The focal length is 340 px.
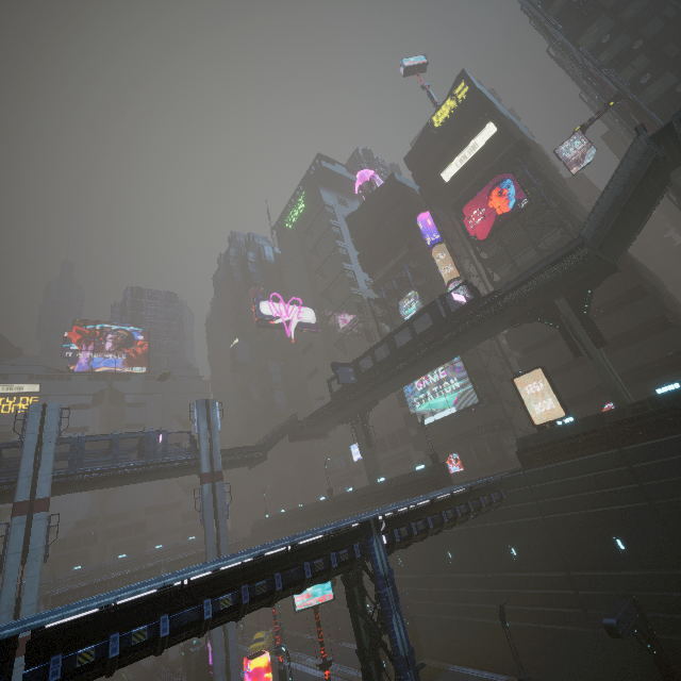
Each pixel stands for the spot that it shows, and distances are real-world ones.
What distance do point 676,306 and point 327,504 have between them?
42488mm

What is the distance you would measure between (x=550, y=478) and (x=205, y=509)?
99.5 ft

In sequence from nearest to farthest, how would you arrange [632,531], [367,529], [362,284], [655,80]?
1. [367,529]
2. [632,531]
3. [655,80]
4. [362,284]

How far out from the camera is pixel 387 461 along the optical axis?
53969 millimetres

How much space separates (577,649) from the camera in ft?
67.0

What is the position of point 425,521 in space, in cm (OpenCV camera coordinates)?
(467, 1002, 1881)

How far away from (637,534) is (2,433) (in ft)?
364

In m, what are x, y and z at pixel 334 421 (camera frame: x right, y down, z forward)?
(-0.81, 11.24, 47.03)

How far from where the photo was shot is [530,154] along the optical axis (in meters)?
37.9

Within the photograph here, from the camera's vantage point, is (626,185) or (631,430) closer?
(631,430)

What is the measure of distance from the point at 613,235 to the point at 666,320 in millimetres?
10888

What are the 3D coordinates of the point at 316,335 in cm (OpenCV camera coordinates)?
(-514, -103, 7306)

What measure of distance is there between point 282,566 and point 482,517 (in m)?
17.9

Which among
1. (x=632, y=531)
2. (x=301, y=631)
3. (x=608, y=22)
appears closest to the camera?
(x=632, y=531)

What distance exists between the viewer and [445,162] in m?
43.9

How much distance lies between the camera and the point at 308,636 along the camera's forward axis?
41.0 meters

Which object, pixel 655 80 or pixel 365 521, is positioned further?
pixel 655 80

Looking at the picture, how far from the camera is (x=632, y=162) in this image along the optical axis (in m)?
20.8

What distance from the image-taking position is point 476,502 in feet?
71.7

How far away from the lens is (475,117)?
41375 mm

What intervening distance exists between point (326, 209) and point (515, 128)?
133 ft

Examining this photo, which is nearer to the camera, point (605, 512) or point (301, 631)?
point (605, 512)

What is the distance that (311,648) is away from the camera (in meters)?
37.2
